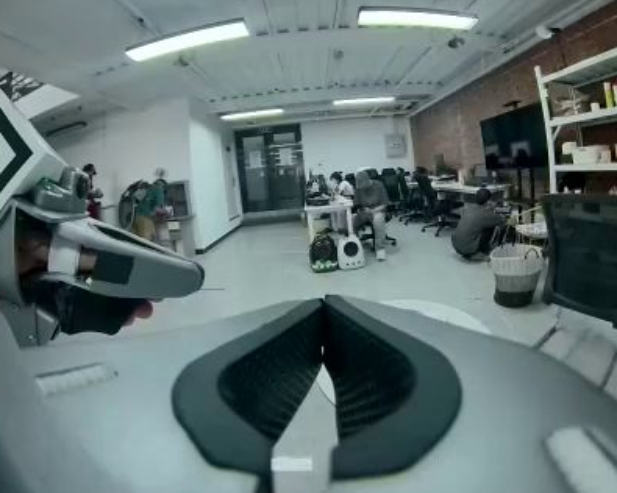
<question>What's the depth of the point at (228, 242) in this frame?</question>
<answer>Roughly 473.6 centimetres from the viewpoint.</answer>
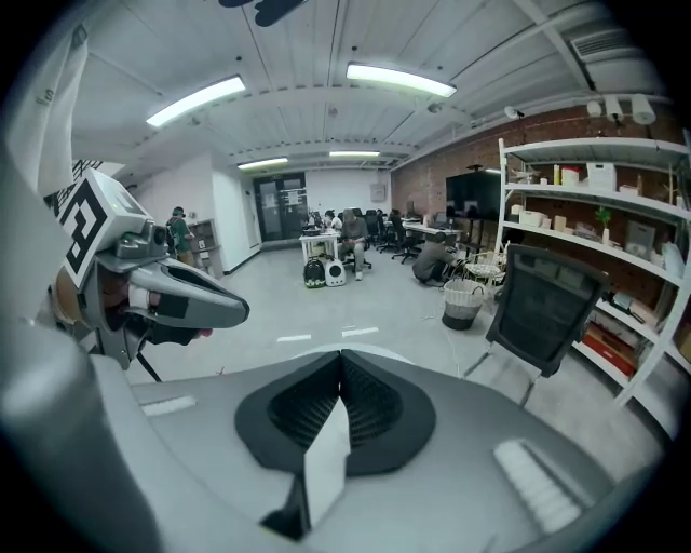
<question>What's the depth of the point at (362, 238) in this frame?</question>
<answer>Roughly 281.7 centimetres from the viewpoint.</answer>
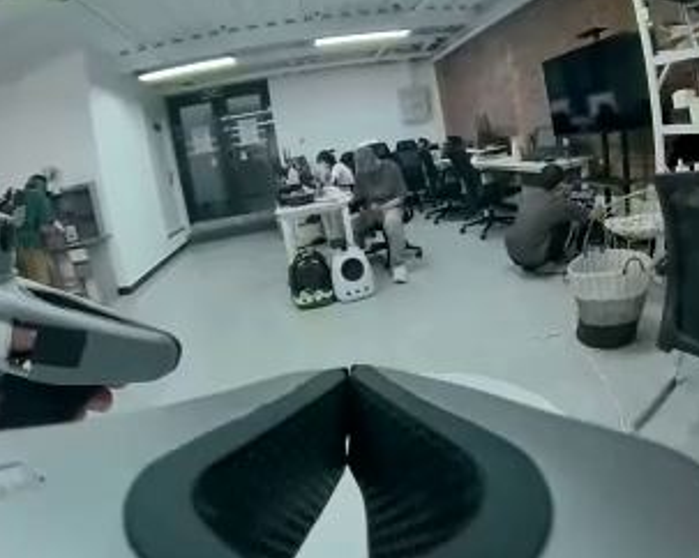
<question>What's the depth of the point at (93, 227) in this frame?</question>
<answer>Roughly 322.3 centimetres from the viewpoint.</answer>
